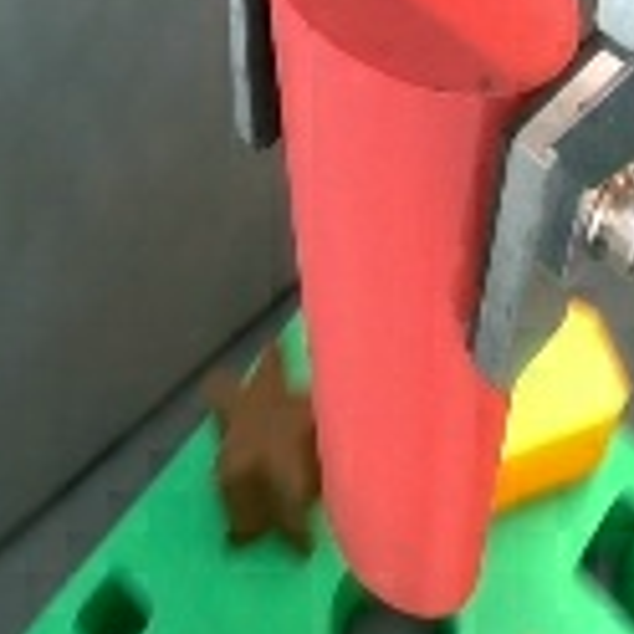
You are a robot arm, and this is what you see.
What's the depth of the point at (253, 48) in this frame? Measure in centimeters. Number only.
Answer: 15
Is it the point at (2, 524) or the point at (375, 288) that's farther from the camera?
Answer: point at (2, 524)
Say how far the point at (375, 288) is from the point at (48, 299). Measure in centimeters. Number only.
Answer: 28
What's the depth of the point at (140, 125) in this frame? Measure in centimeters. Number only.
Answer: 41
What depth would a depth sensor at the camera report for the point at (104, 493)? Measure in centimeters. Number only.
Answer: 41
I'd like the distance from the camera to the point at (48, 299). Measure in centimeters. Number only.
Answer: 40
